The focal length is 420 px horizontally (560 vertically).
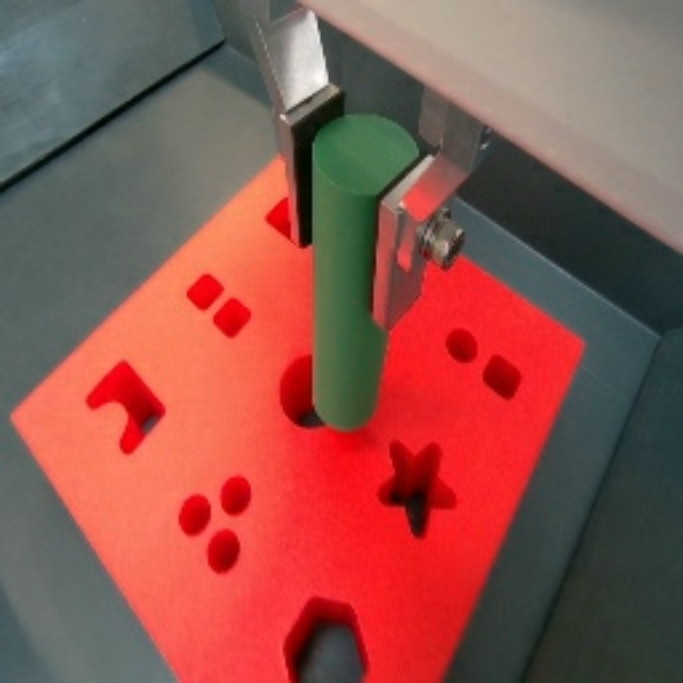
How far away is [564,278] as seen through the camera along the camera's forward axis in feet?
1.054

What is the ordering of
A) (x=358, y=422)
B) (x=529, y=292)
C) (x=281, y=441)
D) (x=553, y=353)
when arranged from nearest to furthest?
(x=358, y=422)
(x=281, y=441)
(x=553, y=353)
(x=529, y=292)

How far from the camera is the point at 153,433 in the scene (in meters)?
0.217

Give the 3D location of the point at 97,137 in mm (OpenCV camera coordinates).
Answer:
(-237, -154, 414)

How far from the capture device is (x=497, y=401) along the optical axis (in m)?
0.222

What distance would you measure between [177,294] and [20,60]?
29.2 centimetres

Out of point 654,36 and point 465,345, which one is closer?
point 654,36

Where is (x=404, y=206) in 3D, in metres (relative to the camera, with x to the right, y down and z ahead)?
(0.019, -0.027, 0.112)

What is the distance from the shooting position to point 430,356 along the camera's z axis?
0.235 m

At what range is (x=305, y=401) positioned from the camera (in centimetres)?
26.1

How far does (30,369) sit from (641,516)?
1.276ft

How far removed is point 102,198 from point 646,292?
1.451 feet

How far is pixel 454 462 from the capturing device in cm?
20.7

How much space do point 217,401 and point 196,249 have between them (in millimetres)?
91

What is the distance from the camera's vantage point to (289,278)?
26.2 centimetres

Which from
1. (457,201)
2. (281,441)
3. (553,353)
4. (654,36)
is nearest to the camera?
(654,36)

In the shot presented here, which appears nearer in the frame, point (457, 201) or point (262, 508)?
point (262, 508)

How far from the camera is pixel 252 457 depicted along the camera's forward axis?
0.210 meters

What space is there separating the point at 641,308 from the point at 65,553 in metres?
0.398

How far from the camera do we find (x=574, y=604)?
0.687ft

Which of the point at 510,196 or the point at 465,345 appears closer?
the point at 465,345

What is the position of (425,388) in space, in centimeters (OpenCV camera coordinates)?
(5.0, 1.9, 22.6)

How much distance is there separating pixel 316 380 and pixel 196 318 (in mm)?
100
